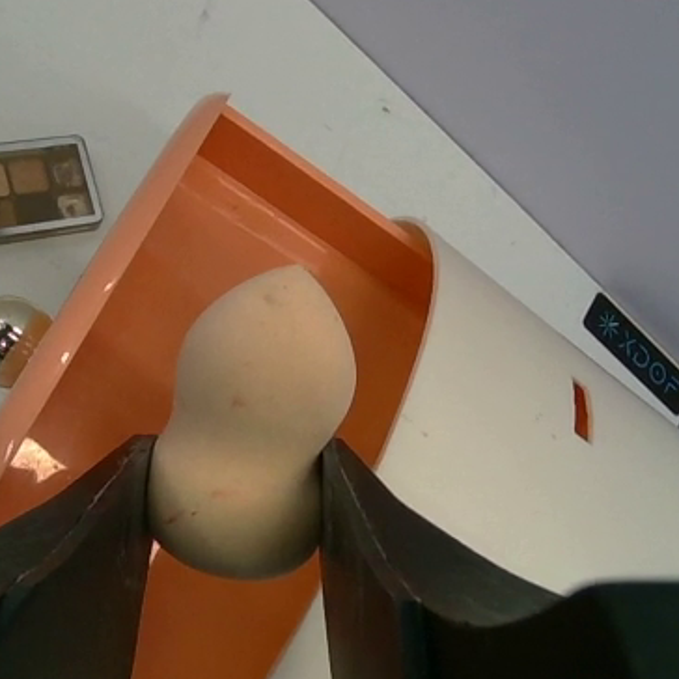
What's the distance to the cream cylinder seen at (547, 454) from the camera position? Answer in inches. The depth is 7.4 inches.
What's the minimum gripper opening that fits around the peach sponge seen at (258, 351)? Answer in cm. I'd say 3.0 centimetres.
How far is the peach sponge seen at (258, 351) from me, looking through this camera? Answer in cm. Maybe 12.5 centimetres.
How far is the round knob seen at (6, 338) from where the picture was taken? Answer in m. About 0.177 metres from the camera.
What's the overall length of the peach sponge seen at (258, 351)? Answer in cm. It's about 5.9 centimetres long.
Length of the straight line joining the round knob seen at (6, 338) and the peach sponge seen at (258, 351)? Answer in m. About 0.081 metres, straight-line.
